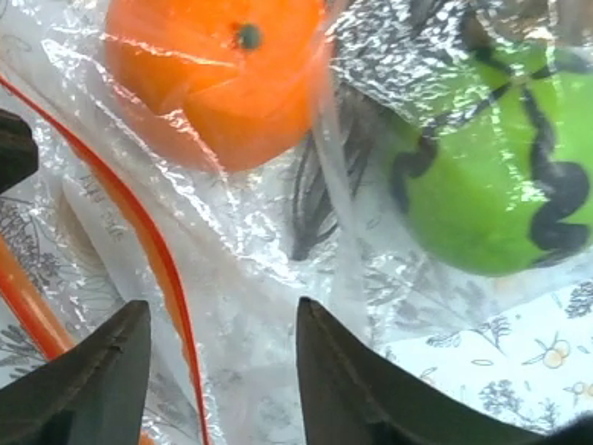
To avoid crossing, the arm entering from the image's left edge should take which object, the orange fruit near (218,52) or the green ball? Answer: the orange fruit
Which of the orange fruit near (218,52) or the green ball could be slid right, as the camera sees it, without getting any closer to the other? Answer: the green ball
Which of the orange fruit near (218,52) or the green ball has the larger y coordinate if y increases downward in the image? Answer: the green ball
